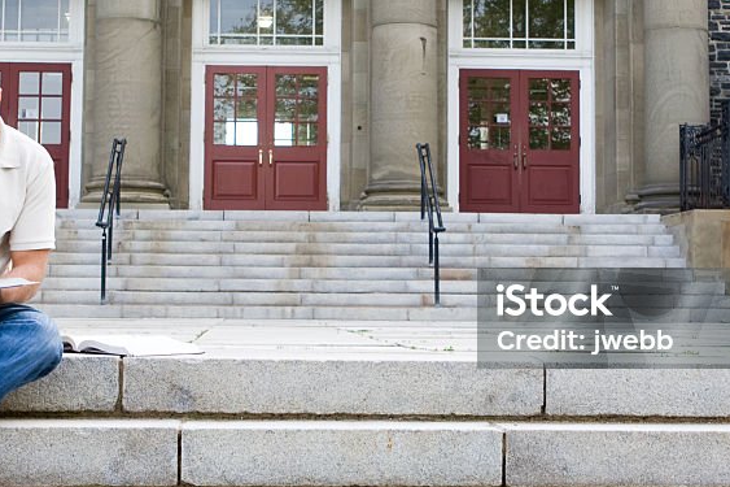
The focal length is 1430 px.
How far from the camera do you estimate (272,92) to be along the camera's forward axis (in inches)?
794

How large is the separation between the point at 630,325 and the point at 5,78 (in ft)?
51.8

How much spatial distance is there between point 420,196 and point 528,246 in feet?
9.47

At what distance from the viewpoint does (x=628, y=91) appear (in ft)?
65.3

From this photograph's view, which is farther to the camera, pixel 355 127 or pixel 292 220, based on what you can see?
pixel 355 127

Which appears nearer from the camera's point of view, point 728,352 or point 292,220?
point 728,352

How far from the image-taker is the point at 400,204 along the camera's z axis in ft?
60.4

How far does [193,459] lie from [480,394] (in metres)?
1.07

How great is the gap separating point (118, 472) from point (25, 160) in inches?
44.2

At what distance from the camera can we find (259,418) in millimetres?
5195

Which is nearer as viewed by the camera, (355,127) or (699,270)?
(699,270)

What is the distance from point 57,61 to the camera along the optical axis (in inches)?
788

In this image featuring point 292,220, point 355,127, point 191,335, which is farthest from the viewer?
point 355,127

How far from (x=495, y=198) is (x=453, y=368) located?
49.5 feet

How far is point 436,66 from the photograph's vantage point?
62.5 feet

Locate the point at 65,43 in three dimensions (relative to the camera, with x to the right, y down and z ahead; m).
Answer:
(-4.22, -2.81, 19.97)

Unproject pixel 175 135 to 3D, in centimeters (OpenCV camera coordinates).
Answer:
(-264, -150, 1984)

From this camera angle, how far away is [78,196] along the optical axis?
1985 centimetres

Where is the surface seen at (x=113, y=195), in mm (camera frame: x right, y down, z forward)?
(-3041, -580, 17254)

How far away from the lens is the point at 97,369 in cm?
514

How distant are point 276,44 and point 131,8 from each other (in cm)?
250

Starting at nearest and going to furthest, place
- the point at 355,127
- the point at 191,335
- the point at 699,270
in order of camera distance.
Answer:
the point at 191,335, the point at 699,270, the point at 355,127

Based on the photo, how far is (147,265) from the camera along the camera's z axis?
49.1ft
